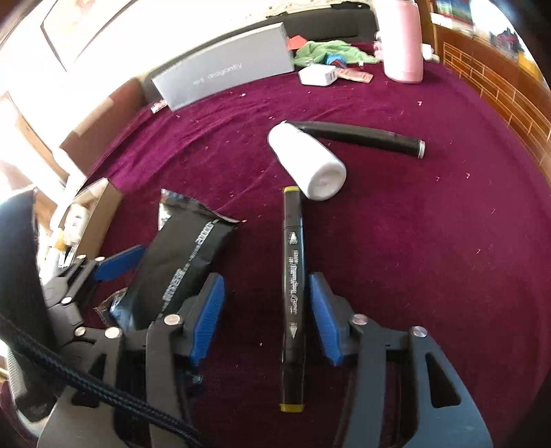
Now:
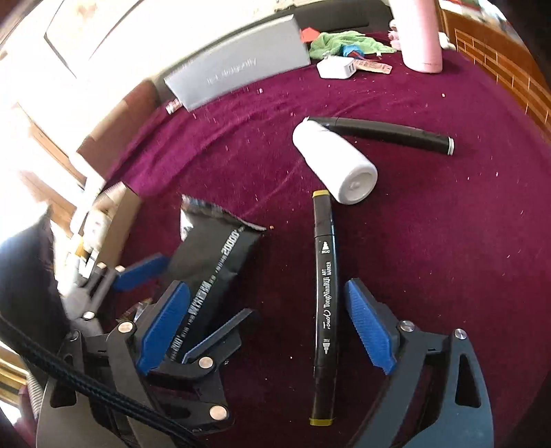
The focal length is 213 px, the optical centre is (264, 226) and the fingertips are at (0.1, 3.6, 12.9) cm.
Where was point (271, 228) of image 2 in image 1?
[244, 221]
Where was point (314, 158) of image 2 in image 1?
[286, 157]
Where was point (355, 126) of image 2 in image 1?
[329, 129]
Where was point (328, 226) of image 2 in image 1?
[297, 219]
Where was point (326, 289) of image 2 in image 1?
[293, 276]
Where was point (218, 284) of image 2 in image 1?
[191, 271]
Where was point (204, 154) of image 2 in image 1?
[184, 152]
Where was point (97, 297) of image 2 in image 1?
[76, 285]
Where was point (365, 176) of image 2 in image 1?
[333, 174]
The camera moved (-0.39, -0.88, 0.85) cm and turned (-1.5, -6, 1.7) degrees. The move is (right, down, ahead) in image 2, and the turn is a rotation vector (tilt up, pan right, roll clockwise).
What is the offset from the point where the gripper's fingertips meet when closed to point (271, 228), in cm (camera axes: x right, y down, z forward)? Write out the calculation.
In image 1: (244, 221)
Lens distortion: small
Without the rotation = (244, 221) rotated by (1.5, 6, -1.7) degrees = (266, 216)
Disparity in y = 216 - 228 = -12 px
Pixels from centre = 216 - 226 = -10 px
Depth = (focal length * move down - pixels from centre * move ahead) / disparity = (213 * (-0.88) - (-10) * 0.85) / (-12) = (-187.44 - (-8.5)) / (-12) = -178.94 / (-12) = 14.9 cm
Right of the camera = (x - centre x) * depth / focal length = (271 - 264) * 14.9 / 213 = 0.5 cm
Down from the camera = (y - centre y) * depth / focal length = (228 - 226) * 14.9 / 213 = 0.1 cm
From the fingertips = (right, down, depth) - fingertips = (0.5, 0.1, 14.9) - (0.1, 3.6, 12.9) = (0.4, -3.5, 2.0) cm
Between the fingers? no
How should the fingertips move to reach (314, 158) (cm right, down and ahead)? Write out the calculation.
In image 1: (286, 157)
Lens distortion: small
Without the rotation = (286, 157) rotated by (1.5, 6, -1.7) degrees = (307, 149)
Disparity in y = 149 - 158 = -9 px, too small to triangulate
Depth by eye ~ 13.5 cm
Right of the camera ~ 3.3 cm
Down from the camera ~ -4.5 cm
From the fingertips = (right, down, depth) - fingertips = (3.3, -4.5, 13.5) - (0.1, 3.6, 12.9) = (3.2, -8.1, 0.6) cm
Between the fingers? no
